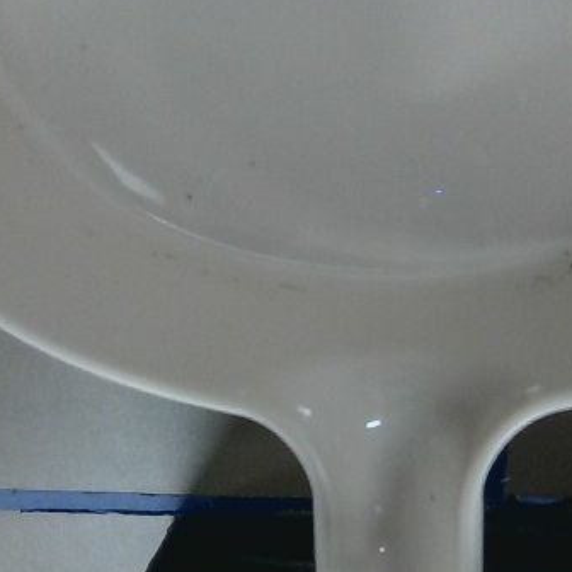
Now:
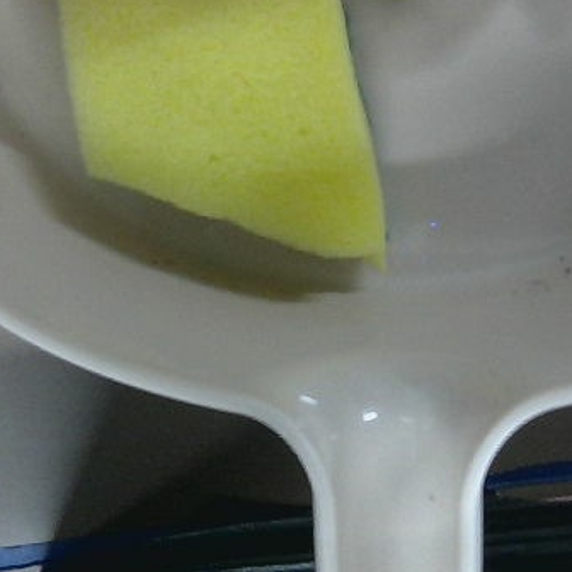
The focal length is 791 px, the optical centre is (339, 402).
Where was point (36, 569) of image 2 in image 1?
[169, 519]
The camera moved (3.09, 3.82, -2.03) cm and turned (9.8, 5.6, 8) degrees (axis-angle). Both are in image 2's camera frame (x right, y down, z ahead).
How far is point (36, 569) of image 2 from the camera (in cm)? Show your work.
In image 1: (169, 519)
Lens distortion: small
Without the rotation = (169, 519) rotated by (-9.8, -5.6, -8) degrees = (106, 697)
Parallax in y = 697 − 569 = 128 px
Pixels from centre = 697 − 402 = 295 px
Depth = (focal length × move down − pixels from centre × move ahead) ÷ parallax = (791 × 3.82 − 295 × (-2.03)) ÷ 128 = (3021.62 − (-598.85)) ÷ 128 = 3620.47 ÷ 128 = 28.3 cm
